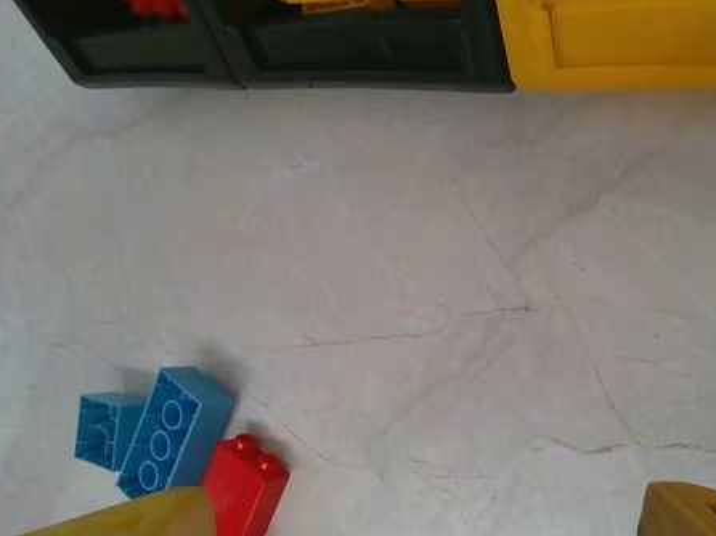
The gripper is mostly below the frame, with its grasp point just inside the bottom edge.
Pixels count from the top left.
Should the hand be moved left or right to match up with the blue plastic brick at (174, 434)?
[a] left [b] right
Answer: [a]
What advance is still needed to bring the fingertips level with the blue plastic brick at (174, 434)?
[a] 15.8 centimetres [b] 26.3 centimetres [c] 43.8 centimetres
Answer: [a]
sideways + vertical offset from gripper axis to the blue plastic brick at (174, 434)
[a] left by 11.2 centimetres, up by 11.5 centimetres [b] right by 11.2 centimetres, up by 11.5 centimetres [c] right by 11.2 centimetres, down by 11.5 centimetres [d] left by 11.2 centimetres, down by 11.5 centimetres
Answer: [d]
